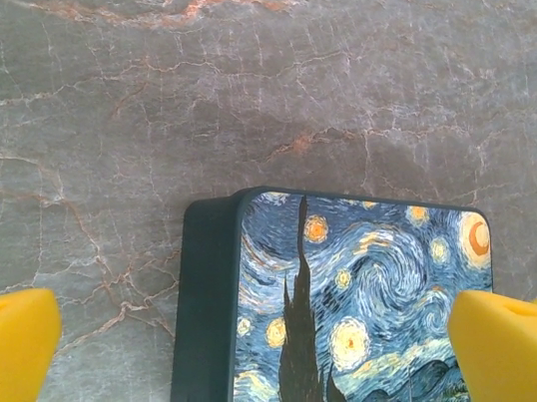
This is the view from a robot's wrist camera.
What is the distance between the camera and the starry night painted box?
Roughly 16.5 cm.
